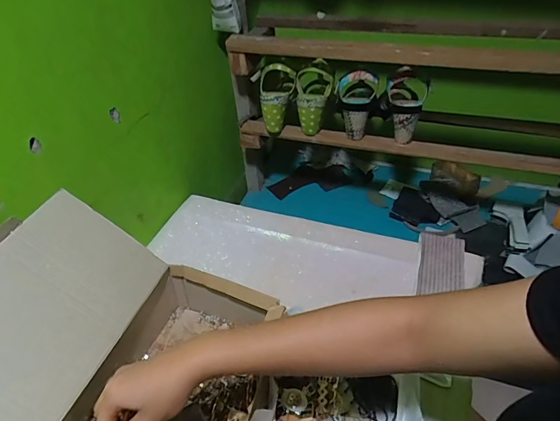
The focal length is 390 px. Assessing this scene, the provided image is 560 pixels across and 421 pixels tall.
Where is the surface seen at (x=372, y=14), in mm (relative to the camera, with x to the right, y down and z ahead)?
(242, -513, 1020)

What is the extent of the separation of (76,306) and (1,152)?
0.21m

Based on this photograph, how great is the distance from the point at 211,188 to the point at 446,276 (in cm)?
58.9

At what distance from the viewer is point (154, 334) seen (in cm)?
64.5

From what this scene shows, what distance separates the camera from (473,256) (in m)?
0.73

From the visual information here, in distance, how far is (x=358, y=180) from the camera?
3.848 ft

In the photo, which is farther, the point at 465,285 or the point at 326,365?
the point at 465,285

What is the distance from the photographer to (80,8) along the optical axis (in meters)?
0.55

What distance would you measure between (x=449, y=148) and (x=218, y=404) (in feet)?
2.14

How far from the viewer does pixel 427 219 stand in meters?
0.99

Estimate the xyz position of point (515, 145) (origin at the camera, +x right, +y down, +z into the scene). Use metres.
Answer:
(0.558, -0.154, 0.924)

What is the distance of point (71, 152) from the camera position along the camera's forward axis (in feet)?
1.90

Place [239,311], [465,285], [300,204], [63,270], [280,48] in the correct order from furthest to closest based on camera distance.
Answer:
[300,204]
[280,48]
[465,285]
[239,311]
[63,270]

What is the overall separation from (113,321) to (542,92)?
3.512ft

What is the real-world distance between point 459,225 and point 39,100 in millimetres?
911

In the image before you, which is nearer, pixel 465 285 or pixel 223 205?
pixel 465 285

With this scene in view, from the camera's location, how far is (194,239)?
31.55 inches

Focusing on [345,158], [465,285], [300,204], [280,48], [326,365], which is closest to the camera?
[326,365]

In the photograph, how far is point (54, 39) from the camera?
52.5 centimetres

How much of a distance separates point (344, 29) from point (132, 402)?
32.13 inches

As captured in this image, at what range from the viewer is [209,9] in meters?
0.80

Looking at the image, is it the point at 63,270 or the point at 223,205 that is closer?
the point at 63,270

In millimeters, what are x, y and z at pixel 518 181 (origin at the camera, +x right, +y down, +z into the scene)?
(682, -83, 1118)
